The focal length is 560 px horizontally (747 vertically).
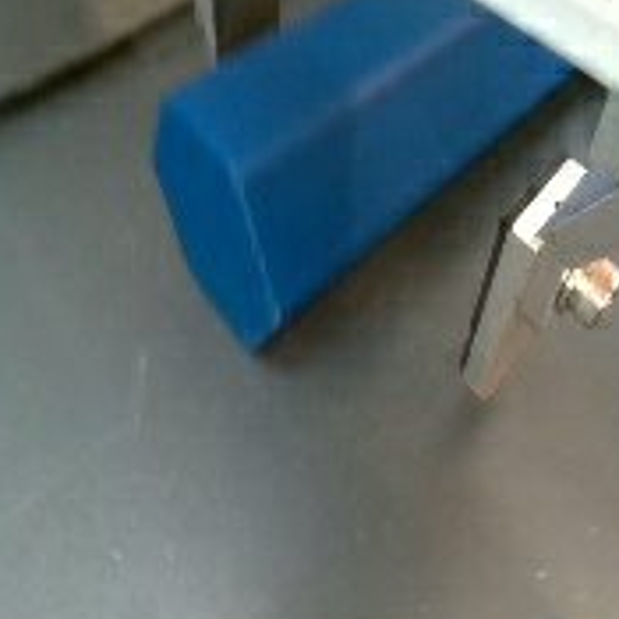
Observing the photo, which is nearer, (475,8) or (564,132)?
(475,8)

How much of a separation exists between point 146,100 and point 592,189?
0.145 m

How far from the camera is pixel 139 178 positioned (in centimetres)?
17.1

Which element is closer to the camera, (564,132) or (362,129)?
(362,129)

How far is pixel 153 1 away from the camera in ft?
0.655

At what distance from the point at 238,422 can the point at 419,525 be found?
0.150 feet

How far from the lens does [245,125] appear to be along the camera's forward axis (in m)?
0.114

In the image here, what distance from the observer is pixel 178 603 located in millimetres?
112

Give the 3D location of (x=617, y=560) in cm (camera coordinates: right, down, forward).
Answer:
(6.9, 4.2, 12.1)

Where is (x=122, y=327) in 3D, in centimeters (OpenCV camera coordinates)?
(-4.9, 0.4, 14.4)

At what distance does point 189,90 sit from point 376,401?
2.75 inches

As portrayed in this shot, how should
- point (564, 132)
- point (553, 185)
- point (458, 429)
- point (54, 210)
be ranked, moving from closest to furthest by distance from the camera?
point (553, 185) → point (458, 429) → point (54, 210) → point (564, 132)

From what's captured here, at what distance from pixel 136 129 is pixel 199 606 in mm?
119

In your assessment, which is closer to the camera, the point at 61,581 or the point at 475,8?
the point at 61,581

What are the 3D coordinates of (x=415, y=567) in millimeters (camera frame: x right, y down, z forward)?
(23, 42, 118)

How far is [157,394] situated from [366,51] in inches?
3.10

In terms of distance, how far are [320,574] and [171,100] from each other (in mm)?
82

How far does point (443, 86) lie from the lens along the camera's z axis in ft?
0.452

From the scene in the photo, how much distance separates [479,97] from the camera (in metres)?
0.147

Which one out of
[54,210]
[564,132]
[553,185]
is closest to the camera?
[553,185]

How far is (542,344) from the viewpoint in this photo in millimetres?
149

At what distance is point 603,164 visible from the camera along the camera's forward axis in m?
0.096

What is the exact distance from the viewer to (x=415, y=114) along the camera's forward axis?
0.438 feet
